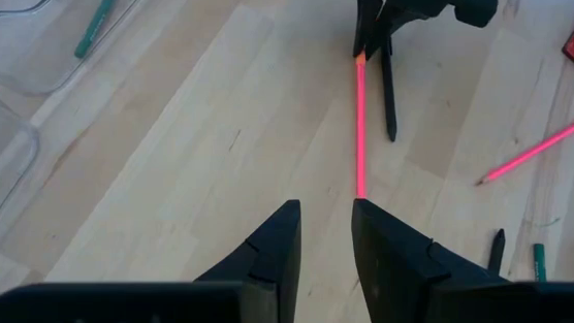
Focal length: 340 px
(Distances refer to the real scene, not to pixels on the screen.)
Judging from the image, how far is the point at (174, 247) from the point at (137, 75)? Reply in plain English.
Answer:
Somewhere around 0.170 m.
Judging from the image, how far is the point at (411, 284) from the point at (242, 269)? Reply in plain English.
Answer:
Somewhere around 0.032 m.
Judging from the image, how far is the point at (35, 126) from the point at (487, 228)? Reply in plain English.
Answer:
Somewhere around 0.447 m.
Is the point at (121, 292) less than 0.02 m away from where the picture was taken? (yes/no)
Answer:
no
